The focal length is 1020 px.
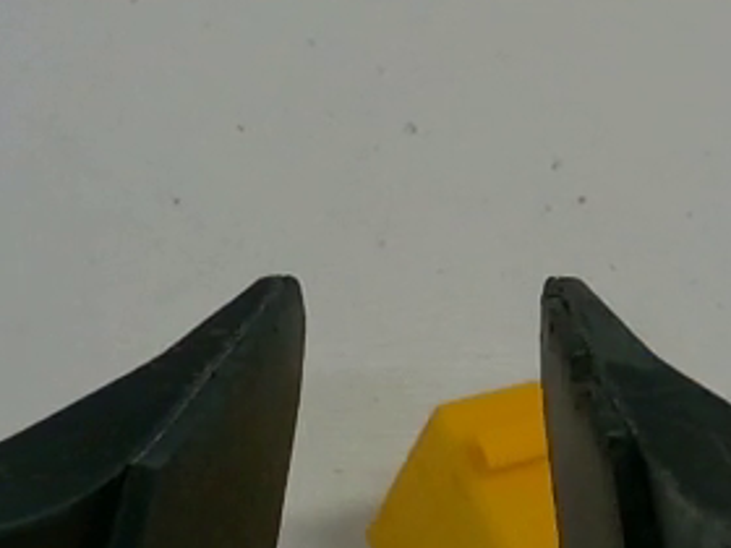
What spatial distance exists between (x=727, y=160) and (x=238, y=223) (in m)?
0.30

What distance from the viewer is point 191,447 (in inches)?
3.65

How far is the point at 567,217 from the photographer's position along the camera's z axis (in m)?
0.56

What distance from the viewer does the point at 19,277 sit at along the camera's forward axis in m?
0.48

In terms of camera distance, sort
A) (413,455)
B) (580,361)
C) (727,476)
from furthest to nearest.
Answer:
(413,455) → (580,361) → (727,476)

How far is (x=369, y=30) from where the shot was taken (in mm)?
602

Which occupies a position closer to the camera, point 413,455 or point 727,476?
point 727,476

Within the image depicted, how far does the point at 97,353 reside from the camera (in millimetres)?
467

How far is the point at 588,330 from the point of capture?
4.56 inches

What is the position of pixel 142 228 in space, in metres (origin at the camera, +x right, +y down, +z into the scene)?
(-0.107, -0.023, 0.503)

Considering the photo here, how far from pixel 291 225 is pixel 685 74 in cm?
29.1

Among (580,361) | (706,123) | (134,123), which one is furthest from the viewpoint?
(706,123)

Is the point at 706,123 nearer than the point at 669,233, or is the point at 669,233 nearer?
the point at 669,233

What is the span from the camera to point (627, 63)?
0.64 metres

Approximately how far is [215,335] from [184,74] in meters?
0.46

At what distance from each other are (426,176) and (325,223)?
0.07 meters

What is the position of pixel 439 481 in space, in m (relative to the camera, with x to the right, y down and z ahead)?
(0.026, 0.070, 0.354)

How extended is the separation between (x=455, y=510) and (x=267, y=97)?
0.942 feet

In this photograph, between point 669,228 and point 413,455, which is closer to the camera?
point 413,455

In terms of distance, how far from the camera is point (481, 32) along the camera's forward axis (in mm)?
621

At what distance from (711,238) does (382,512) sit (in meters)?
0.28

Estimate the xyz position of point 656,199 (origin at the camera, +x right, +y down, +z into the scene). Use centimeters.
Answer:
(16.9, -4.3, 58.0)

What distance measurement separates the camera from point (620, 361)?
10.5 centimetres
